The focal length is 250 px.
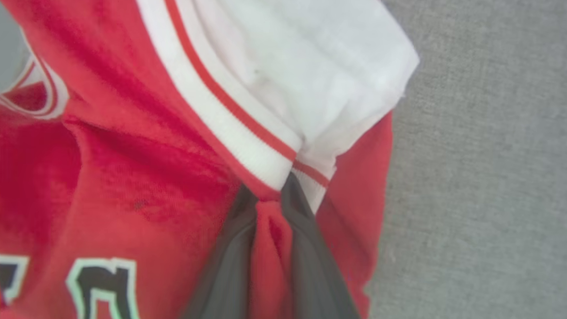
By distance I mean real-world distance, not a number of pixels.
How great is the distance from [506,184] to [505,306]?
0.195 ft

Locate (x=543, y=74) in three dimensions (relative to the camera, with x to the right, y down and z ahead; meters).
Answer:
(0.115, -0.038, 0.107)

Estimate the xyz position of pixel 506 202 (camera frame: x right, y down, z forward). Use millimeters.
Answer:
(101, 19, 111)

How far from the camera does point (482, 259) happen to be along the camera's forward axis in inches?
4.48

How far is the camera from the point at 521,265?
0.113 meters

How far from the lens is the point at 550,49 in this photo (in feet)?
0.349

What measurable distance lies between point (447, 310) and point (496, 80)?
0.356 ft

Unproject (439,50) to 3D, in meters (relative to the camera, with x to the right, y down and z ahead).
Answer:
(0.068, -0.048, 0.109)

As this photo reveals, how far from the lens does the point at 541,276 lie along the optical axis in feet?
0.370

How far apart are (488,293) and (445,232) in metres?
0.038

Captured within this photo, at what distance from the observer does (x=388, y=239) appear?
11.6 cm

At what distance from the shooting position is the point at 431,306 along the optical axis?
0.385 feet

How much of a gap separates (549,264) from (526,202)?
33mm

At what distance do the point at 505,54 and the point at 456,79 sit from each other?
24mm

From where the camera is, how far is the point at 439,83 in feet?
0.361

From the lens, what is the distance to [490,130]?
11.0 cm

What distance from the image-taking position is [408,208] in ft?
0.374
